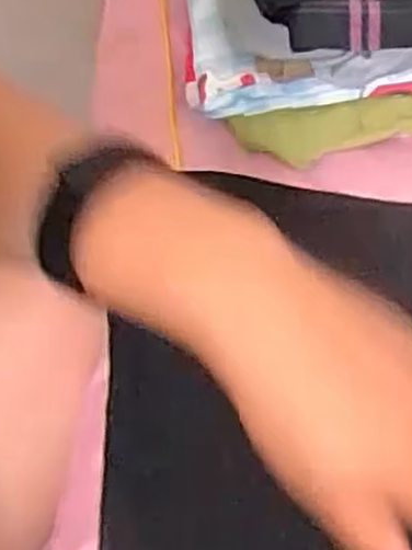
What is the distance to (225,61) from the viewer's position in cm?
49.8

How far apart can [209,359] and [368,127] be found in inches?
10.63

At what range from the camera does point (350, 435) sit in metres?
0.317

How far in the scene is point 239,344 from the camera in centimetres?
31.4

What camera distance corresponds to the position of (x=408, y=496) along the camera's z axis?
12.58 inches

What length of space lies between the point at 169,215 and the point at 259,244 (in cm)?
3.5

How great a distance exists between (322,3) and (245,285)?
0.205 m

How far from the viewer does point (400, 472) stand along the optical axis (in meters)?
0.319

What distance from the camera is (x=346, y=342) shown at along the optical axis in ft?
1.036

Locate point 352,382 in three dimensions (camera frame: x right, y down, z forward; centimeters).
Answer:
(5.4, 3.9, 31.6)

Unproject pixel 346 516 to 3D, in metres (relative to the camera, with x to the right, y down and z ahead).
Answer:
(0.052, 0.088, 0.321)

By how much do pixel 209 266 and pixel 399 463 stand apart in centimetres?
10.1

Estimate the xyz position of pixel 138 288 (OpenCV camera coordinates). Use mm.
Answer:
(-25, 4, 315)

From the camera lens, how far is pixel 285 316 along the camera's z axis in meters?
0.312

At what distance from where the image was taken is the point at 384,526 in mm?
320

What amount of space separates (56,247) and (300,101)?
0.223 m

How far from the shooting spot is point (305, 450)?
32.0 cm

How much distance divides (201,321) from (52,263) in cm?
7.4
